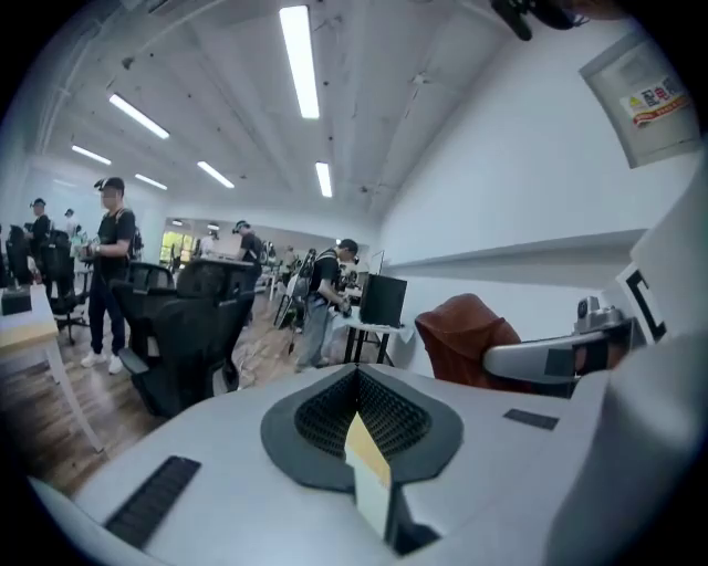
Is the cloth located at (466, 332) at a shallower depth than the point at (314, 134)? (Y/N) Y
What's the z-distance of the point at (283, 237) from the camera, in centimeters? about 477.0 centimeters
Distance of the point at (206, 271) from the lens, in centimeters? about 48.4 centimeters
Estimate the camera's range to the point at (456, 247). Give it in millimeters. about 1152 millimeters
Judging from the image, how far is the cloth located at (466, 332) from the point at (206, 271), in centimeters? about 73.0 centimeters
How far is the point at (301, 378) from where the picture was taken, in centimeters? about 8.3 centimeters
